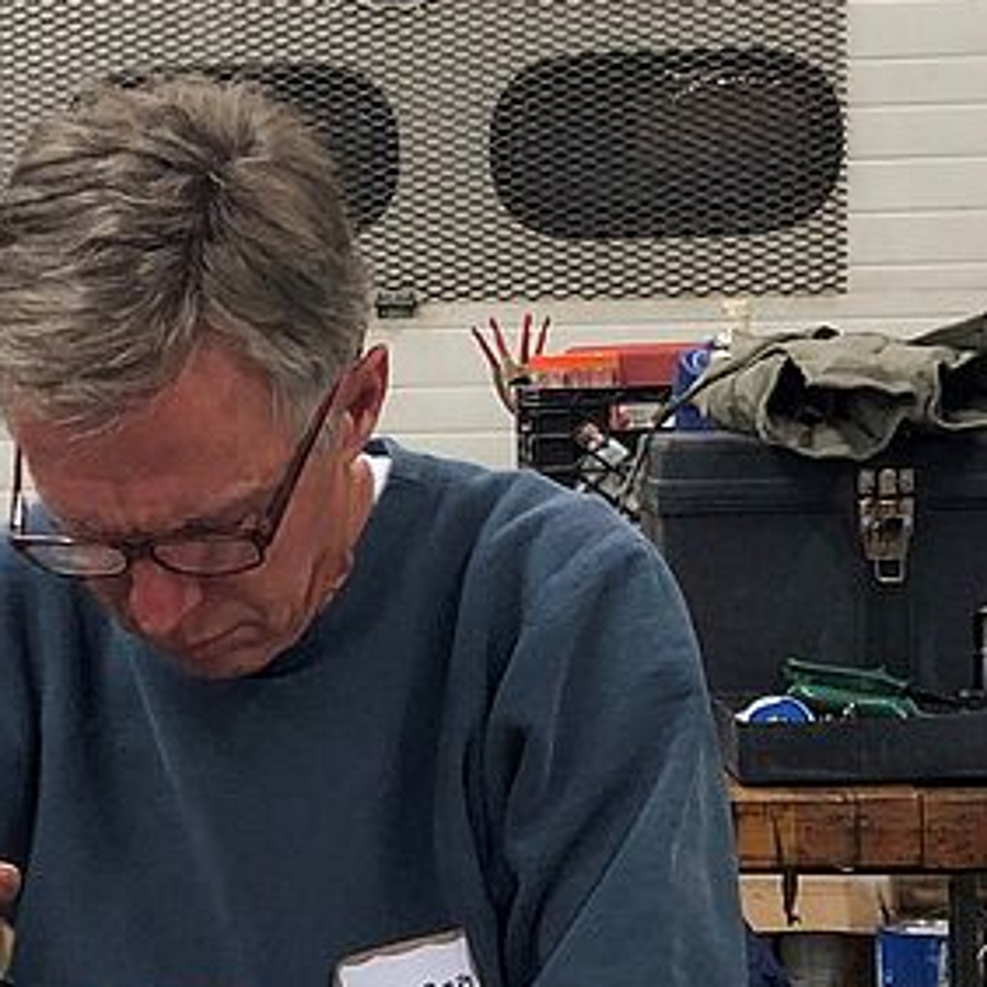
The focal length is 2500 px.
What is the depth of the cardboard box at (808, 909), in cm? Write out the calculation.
Edge pixels: (742, 904), (893, 906)
Real size ≈ 25.2 cm
Size in the image = sqrt((893 - 742)^2 + (906 - 904)^2) = 151 px
Depth = focal length * real size / size in the image = 2500 * 25.2 / 151 = 417.2 cm
